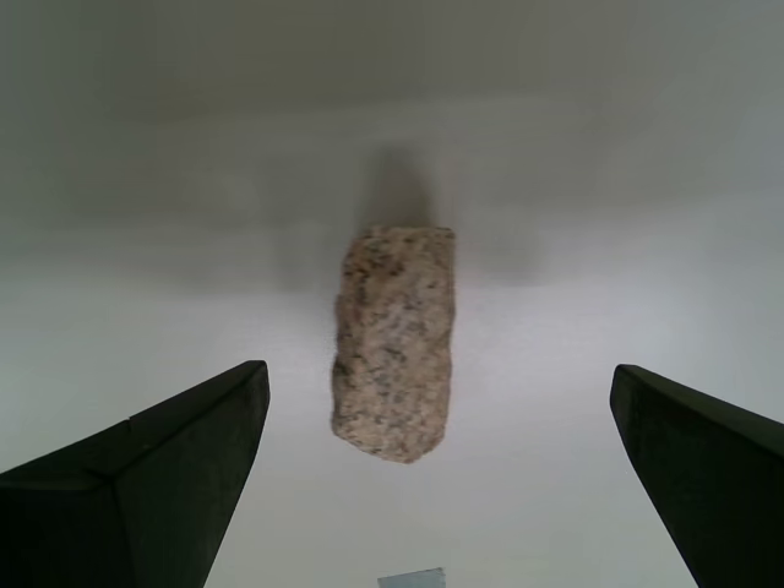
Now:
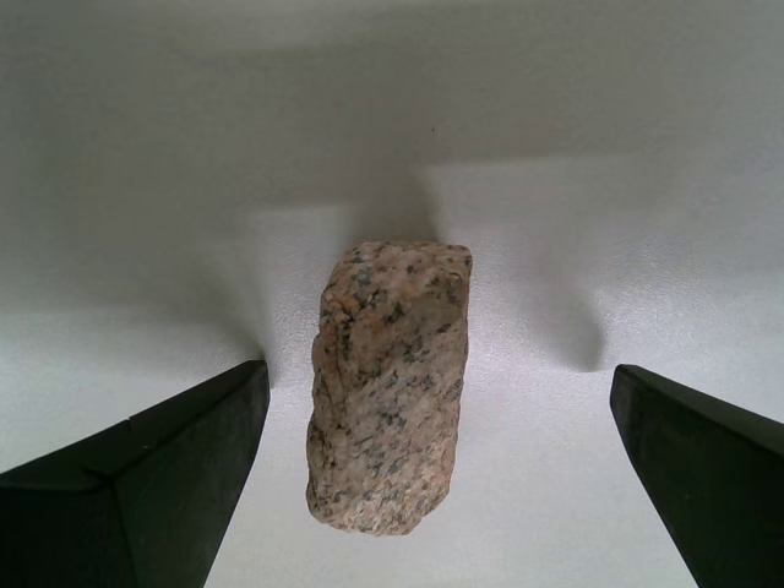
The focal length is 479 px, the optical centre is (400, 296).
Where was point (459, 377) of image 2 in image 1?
[449, 328]
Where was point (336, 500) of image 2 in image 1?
[355, 418]
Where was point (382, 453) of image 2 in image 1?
[389, 384]
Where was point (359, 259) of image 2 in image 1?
[370, 235]
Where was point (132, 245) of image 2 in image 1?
[190, 236]
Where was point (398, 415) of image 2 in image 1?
[400, 353]
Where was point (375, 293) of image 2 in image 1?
[382, 257]
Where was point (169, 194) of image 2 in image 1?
[220, 194]
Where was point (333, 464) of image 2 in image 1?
[353, 387]
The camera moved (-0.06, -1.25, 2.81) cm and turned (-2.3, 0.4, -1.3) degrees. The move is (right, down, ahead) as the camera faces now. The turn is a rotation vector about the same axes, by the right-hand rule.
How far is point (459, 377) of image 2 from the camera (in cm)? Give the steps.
Same point in image 1: (449, 328)
Lens distortion: small
Corrected for the turn = (449, 328) rotated by (2.3, -0.4, 1.3) degrees = (445, 310)
Disparity in y = 310 - 377 = -67 px
Pixels from centre = 310 - 296 = 14 px
Depth = (focal length * move down - pixels from centre * move ahead) / disparity = (479 * (-1.25) - 14 * 2.81) / (-67) = (-598.75 - 39.34) / (-67) = -638.09 / (-67) = 9.5 cm
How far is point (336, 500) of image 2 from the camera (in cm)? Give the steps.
Same point in image 1: (355, 418)
Lens distortion: small
Corrected for the turn = (355, 418) rotated by (2.3, -0.4, 1.3) degrees = (350, 397)
Disparity in y = 397 - 500 = -103 px
Pixels from centre = 397 - 296 = 101 px
Depth = (focal length * move down - pixels from centre * move ahead) / disparity = (479 * (-1.25) - 101 * 2.81) / (-103) = (-598.75 - 283.81) / (-103) = -882.56 / (-103) = 8.6 cm
